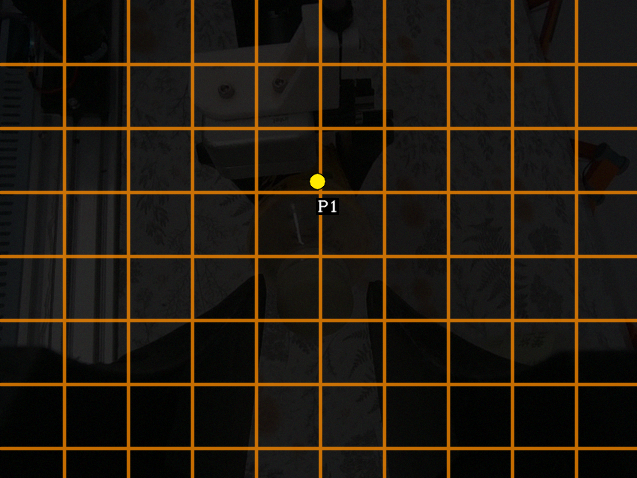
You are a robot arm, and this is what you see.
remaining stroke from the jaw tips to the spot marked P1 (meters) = 0.058
